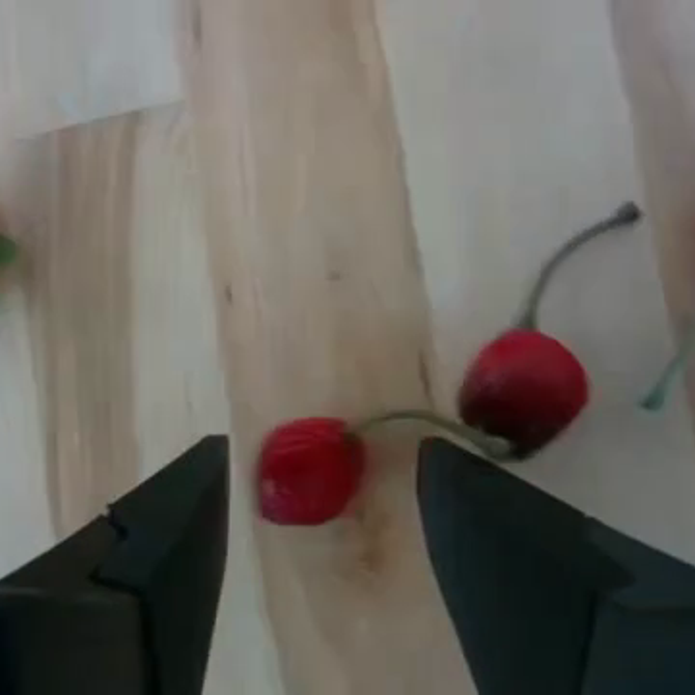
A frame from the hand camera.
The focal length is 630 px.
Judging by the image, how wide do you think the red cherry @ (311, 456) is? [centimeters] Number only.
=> 2.0
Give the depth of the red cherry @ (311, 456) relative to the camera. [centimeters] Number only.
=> 11.3
